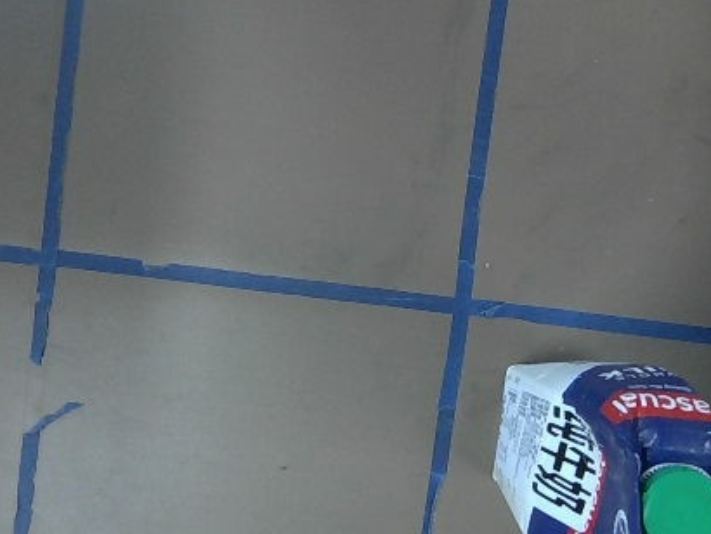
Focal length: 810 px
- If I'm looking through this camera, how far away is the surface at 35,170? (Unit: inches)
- 19.2 in.
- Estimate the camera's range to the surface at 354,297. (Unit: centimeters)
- 48.2 cm.
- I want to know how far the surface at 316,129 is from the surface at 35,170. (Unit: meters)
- 0.167 m.
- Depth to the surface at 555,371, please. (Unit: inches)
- 16.2 in.
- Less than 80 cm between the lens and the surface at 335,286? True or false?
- True.
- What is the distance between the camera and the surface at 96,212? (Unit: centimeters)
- 48.7 cm.
